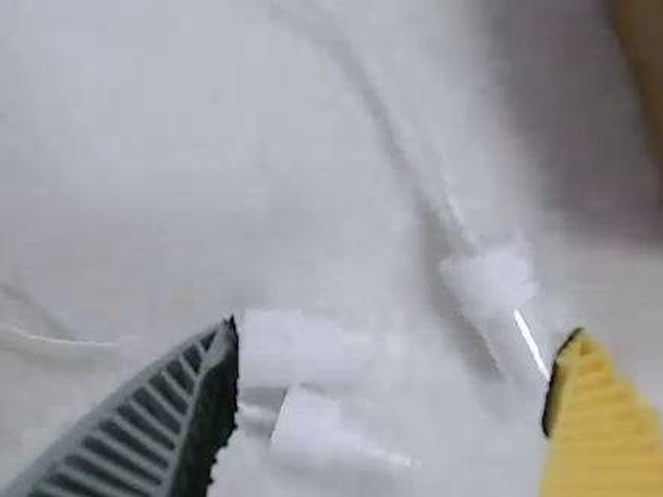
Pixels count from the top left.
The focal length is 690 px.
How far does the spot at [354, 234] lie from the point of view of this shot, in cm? 21.7 centimetres.
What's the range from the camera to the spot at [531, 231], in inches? 8.1 inches.
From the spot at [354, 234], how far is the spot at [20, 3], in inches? 5.6 inches.
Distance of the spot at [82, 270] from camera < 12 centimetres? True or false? False.
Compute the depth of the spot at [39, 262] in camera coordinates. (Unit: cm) 24.2 centimetres.
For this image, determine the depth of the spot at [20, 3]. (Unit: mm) 237 millimetres.
